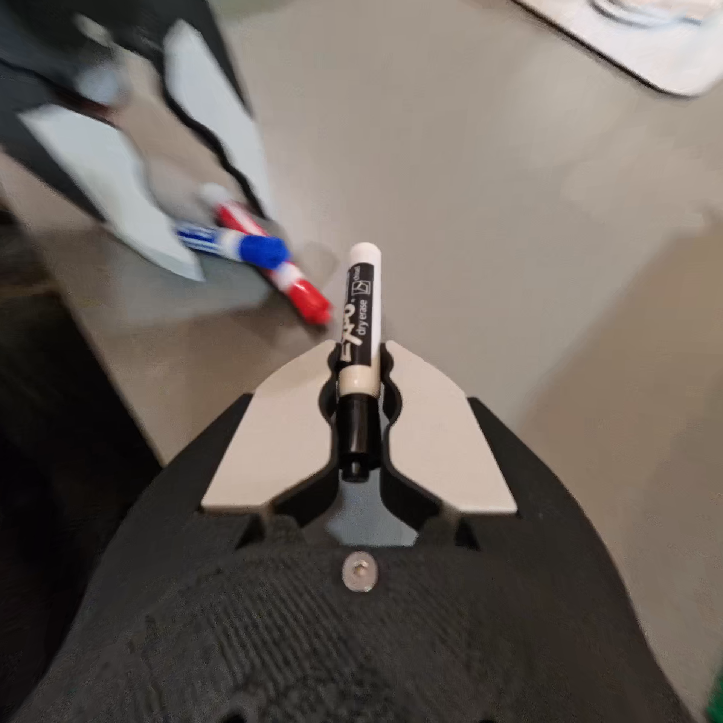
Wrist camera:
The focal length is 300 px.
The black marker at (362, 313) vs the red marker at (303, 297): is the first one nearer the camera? Yes
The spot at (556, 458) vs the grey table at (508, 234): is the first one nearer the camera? Yes
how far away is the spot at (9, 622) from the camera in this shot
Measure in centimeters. 15.3 cm
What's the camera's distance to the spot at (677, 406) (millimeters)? 176 mm
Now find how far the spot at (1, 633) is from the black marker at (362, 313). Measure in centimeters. 23.8 cm
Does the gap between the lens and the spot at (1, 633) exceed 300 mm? No
